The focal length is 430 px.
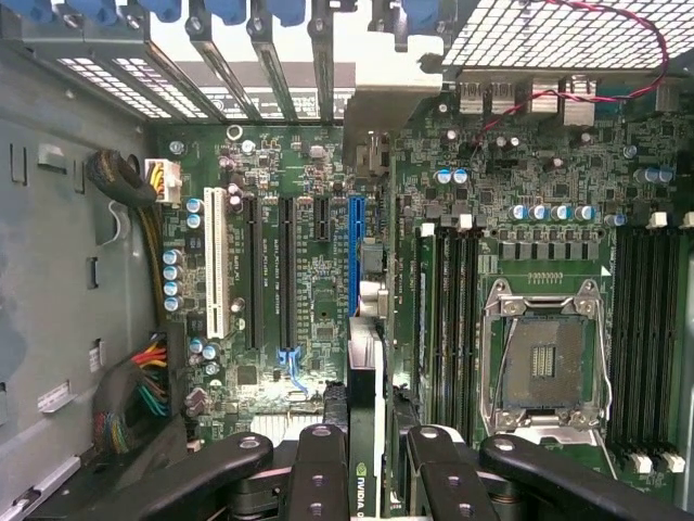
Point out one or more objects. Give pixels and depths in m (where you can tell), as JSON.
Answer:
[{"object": "gpu", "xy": [365, 359]}, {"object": "motherboard", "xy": [293, 163], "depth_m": 0.252}, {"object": "processor socket", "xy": [543, 364], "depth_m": 0.263}]

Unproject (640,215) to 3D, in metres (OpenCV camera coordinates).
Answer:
(0.169, -0.029, 0.243)

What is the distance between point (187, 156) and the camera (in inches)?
9.81

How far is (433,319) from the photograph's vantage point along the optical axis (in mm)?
258

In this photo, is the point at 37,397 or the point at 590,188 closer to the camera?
the point at 37,397

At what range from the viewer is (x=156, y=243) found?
0.248m

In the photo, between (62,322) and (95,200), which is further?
(95,200)

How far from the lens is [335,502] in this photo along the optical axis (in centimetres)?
7.3

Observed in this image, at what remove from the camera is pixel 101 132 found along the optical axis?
0.659ft

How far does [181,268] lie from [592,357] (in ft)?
0.844

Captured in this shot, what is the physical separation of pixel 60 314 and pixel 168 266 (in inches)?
3.17

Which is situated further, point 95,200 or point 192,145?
point 192,145

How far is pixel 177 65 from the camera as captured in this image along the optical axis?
16.4 centimetres

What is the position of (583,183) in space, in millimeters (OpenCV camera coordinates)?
(144, -49, 256)

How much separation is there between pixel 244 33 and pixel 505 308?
20.2 cm

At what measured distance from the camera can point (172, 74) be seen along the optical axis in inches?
6.75

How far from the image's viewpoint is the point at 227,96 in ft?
0.662

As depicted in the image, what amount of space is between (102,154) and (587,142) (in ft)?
0.855
